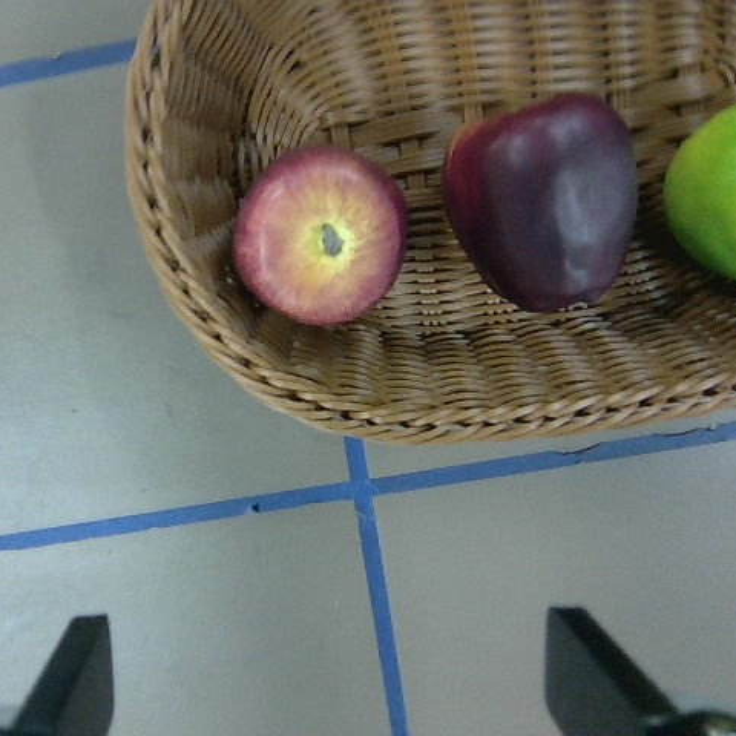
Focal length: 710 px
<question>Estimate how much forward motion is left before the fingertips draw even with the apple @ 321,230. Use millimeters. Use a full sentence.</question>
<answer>Along where the gripper points, the separation between its tips and the apple @ 321,230 is 132mm.</answer>
